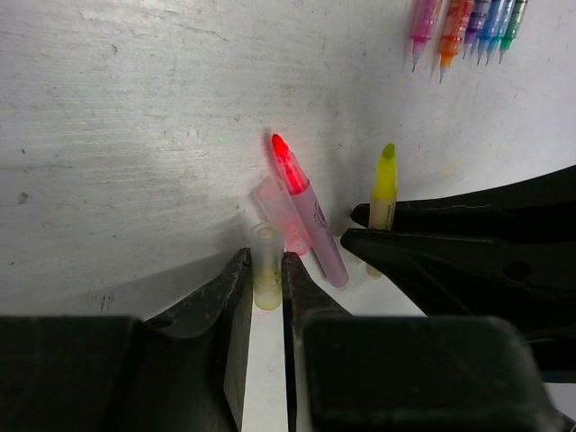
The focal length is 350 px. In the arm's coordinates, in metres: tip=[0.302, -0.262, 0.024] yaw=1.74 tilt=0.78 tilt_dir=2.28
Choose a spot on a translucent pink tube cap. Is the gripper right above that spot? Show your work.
Translucent pink tube cap: at (274, 207)
Spot straight below the gripper: (268, 259)
Offset right in the image ≈ 0.006 m
Offset up in the image ≈ 0.021 m
Image right, in the arm's axes = (cos(yaw), sin(yaw)) = (cos(1.74), sin(1.74)) = (-0.168, 0.986)
Image up, in the arm's axes = (-sin(yaw), cos(yaw)) = (-0.986, -0.168)
Move = offset right * image right + offset up * image up = 0.006 * (-0.168, 0.986) + 0.021 * (-0.986, -0.168) = (-0.022, 0.002) m
Goal = tip + move = (0.302, -0.262) + (-0.022, 0.002) = (0.280, -0.260) m
Length of the move = sqrt((-0.022)^2 + 0.002^2) = 0.022 m
Lined up (within 0.02 m)? 0.022 >= 0.02, so no
